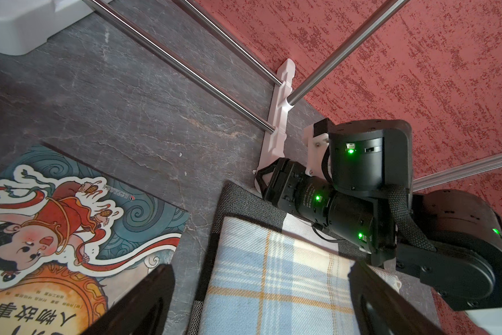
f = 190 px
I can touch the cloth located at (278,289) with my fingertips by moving 1 inch right, 7 inches down and 4 inches forward.
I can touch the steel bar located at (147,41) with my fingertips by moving 8 inches left, 4 inches up and 12 inches forward.
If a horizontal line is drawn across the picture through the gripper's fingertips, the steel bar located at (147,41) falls above it.
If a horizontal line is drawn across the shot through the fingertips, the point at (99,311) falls below it.
